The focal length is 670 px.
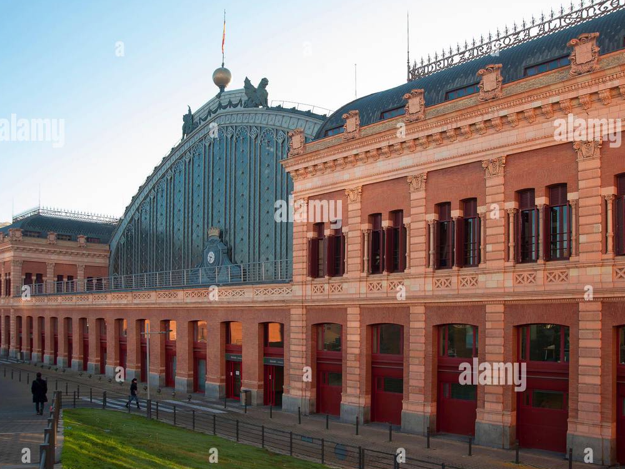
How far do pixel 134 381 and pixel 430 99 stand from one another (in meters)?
23.3

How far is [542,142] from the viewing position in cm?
2748

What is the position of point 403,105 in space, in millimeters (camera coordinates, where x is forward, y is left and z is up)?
(36204, -4900, 6924)

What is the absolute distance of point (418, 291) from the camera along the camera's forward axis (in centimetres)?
3204

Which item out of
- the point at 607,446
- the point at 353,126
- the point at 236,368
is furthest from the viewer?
the point at 236,368

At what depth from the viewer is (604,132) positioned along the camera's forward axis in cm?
2554

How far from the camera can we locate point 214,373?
46.0 m

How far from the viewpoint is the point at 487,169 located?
2949 cm

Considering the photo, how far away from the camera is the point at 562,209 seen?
89.6ft

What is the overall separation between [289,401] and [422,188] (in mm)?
15123

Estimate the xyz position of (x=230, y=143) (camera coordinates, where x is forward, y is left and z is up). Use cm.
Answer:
(5748, 701, 780)

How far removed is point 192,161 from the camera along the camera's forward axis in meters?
62.8

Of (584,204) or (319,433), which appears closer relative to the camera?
(584,204)

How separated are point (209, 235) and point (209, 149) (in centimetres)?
799

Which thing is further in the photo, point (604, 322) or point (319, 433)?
point (319, 433)

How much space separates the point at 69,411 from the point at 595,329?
24.2 meters

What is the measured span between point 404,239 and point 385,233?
46.9 inches

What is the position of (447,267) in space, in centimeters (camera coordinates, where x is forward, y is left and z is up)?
(3134, -633, -154)

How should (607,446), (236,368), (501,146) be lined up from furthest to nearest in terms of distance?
(236,368)
(501,146)
(607,446)

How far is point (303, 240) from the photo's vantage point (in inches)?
1538

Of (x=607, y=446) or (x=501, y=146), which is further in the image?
(x=501, y=146)

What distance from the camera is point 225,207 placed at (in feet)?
187

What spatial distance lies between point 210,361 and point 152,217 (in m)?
27.0
